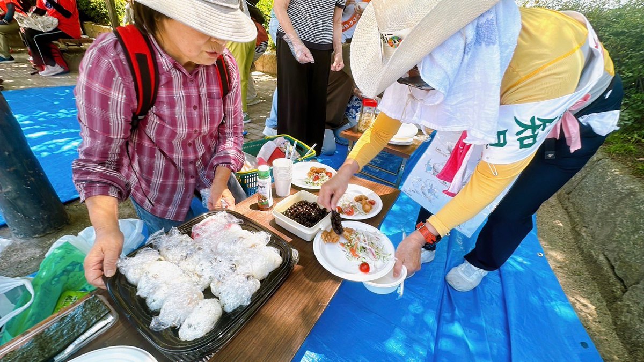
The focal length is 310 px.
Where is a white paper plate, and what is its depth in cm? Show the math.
Position in the image: (346, 265)
Edge pixels: (313, 252), (395, 260)
Size in the image = sqrt((395 - 313)^2 + (260 - 252)^2) = 82 px
True size ≈ 22.6 cm
Depth = focal length * true size / size in the image = 310 * 22.6 / 82 = 85.4 cm
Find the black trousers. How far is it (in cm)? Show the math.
Position in the image: (536, 188)
Edge pixels: (470, 263), (621, 86)
Size in the image = sqrt((621 - 470)^2 + (263 - 86)^2) = 233 px
True size ≈ 78.4 cm
Depth = focal length * true size / size in the image = 310 * 78.4 / 233 = 104.3 cm
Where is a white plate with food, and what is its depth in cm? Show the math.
Position in the image: (355, 252)
Edge pixels: (313, 245), (393, 258)
Size in the image = sqrt((393 - 313)^2 + (258 - 245)^2) = 81 px
True size ≈ 23.2 cm
Depth = focal length * true size / size in the image = 310 * 23.2 / 81 = 88.8 cm
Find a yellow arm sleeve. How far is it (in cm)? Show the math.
Position in the image: (477, 193)
Edge pixels: (434, 227), (535, 152)
Size in the image = sqrt((535 - 434)^2 + (227 - 152)^2) = 126 px
True size ≈ 32.1 cm
Depth = focal length * true size / size in the image = 310 * 32.1 / 126 = 79.0 cm
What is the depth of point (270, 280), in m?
0.749
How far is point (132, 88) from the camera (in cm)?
77.3
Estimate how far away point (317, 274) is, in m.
0.821
